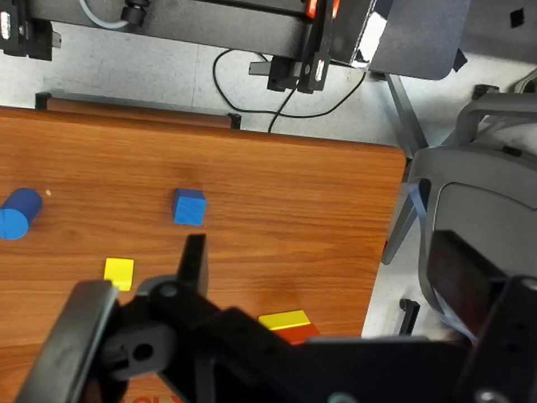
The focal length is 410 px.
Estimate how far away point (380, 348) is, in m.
0.094
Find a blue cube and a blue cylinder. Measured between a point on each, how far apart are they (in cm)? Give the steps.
Blue cube: pixel (189, 200), depth: about 42.3 cm
Blue cylinder: pixel (10, 221), depth: about 35.6 cm
Offset in the image plane: about 14.6 cm
Depth offset = 42.3 - 35.6 = 6.7 cm
Straight-line distance = sqrt(offset in the image plane^2 + depth offset^2) = sqrt(14.6^2 + 6.7^2) = 16.1 cm
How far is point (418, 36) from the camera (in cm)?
47.0
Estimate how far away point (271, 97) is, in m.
1.250
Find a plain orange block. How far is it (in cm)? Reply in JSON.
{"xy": [306, 329], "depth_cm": 51.2}
